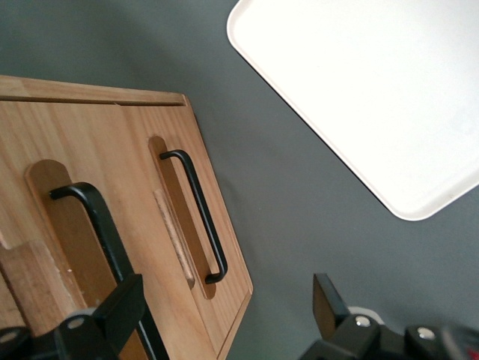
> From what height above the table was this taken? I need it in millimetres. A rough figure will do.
420 mm
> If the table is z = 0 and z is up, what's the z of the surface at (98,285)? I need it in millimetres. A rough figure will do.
275 mm
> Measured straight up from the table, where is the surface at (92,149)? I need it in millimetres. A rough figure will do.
223 mm
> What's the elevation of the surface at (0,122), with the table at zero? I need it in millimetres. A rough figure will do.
286 mm
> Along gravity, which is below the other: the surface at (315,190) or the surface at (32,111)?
The surface at (315,190)
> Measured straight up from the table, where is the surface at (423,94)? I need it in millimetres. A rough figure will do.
0 mm
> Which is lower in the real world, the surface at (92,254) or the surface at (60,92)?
The surface at (60,92)
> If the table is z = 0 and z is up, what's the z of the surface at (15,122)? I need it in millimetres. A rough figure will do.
277 mm
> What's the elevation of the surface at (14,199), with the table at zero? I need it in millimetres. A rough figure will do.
299 mm
